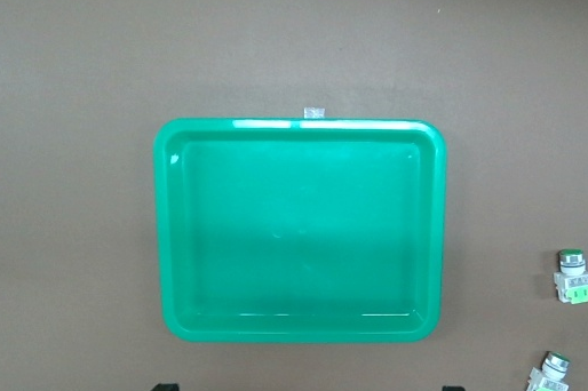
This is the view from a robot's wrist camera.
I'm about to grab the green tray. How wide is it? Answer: about 33.3 cm
